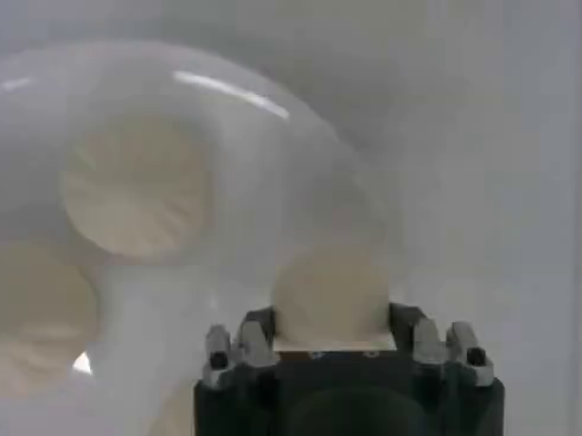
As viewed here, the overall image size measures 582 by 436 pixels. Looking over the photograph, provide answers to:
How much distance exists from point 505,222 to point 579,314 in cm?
11.5

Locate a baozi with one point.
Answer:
(331, 296)

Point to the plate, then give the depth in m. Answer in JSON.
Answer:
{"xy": [272, 167], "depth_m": 0.243}

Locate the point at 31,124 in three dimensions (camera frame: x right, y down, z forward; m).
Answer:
(-0.135, -0.048, 0.210)

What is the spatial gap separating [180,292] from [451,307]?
19.7cm

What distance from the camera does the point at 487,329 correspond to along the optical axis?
29.6cm

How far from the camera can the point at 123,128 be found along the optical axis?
0.733 ft

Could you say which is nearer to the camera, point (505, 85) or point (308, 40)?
point (308, 40)

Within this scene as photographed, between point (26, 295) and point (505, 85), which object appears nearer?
point (26, 295)

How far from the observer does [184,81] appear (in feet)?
0.730

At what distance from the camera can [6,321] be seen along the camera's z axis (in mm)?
198

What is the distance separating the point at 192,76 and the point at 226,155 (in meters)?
0.048

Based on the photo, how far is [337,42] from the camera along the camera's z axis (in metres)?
0.267

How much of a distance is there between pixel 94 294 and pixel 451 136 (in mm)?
263

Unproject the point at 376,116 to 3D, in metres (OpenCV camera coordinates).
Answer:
(0.061, -0.072, 0.273)

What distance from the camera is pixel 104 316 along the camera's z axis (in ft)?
0.745

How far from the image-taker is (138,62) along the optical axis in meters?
0.215

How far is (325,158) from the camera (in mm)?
239
